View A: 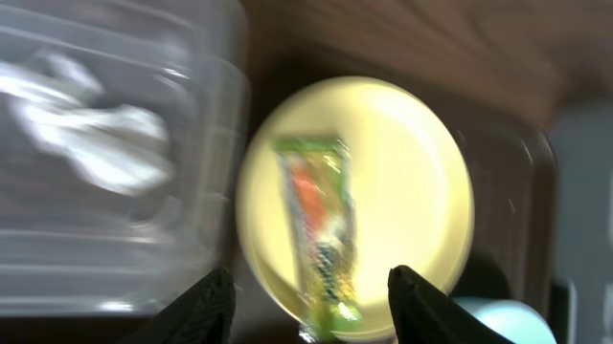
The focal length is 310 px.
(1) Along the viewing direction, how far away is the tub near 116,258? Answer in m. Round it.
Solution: 0.19
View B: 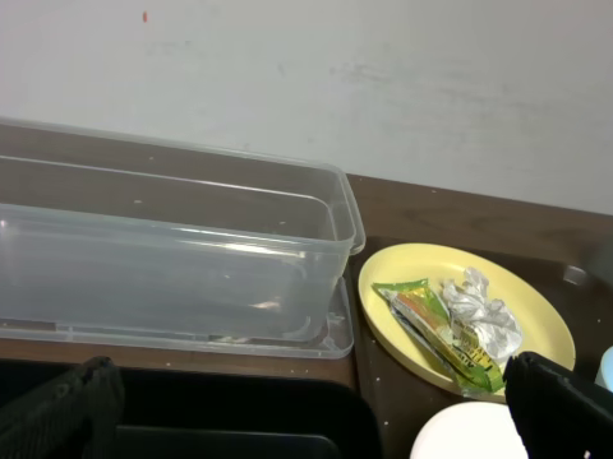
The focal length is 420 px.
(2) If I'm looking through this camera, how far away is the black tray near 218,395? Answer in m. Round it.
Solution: 0.24
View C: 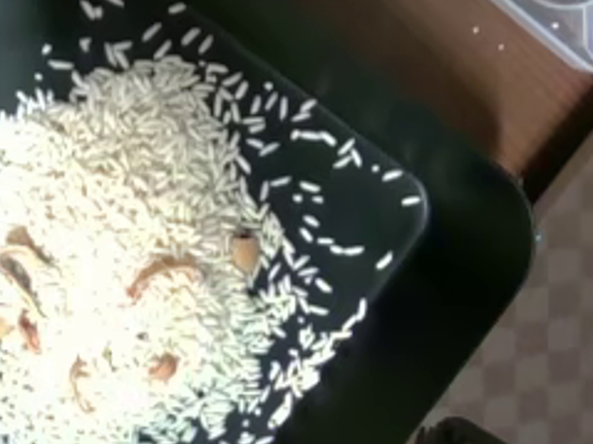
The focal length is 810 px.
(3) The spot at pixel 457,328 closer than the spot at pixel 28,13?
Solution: nope
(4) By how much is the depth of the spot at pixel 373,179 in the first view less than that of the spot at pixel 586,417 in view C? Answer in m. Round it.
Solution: 0.07
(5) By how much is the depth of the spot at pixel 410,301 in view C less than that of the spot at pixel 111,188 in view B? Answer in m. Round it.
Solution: 0.09
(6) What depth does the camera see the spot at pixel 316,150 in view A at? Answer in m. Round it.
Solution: 0.23
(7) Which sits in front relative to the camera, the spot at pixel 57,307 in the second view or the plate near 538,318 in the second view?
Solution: spot at pixel 57,307 in the second view
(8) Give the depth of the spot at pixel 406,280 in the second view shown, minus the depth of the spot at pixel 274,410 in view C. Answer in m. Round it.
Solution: 0.12
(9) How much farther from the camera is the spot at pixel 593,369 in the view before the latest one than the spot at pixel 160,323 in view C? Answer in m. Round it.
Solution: 0.10
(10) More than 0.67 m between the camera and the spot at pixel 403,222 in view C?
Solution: nope
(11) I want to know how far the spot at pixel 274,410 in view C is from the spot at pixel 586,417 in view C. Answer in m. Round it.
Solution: 0.12
